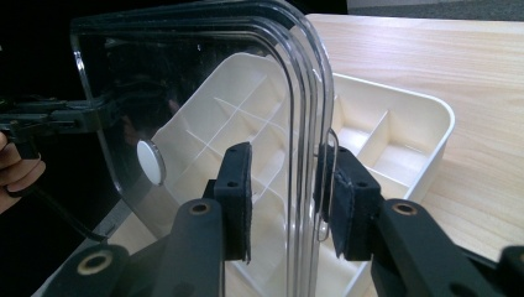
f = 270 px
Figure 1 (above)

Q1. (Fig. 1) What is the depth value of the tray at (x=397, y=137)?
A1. approx. 275 millimeters

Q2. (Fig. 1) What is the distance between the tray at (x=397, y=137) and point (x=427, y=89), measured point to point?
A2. approx. 80 millimeters

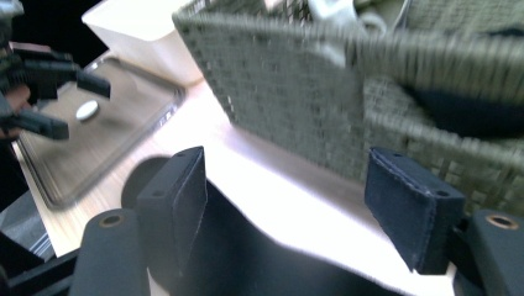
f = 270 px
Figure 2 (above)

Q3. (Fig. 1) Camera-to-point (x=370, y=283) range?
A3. approx. 223 millimeters

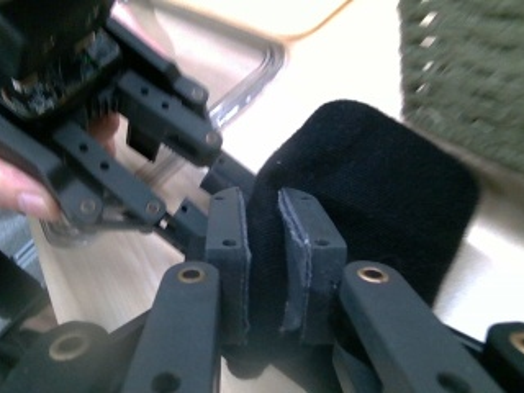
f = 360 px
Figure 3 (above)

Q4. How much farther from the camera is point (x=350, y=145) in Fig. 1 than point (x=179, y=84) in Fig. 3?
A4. 148 millimeters

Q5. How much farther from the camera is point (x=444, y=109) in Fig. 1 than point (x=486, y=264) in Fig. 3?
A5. 69 millimeters

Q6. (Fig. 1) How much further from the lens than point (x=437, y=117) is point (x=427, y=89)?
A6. approx. 87 millimeters

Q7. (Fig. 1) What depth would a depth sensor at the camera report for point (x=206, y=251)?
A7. approx. 56 millimeters

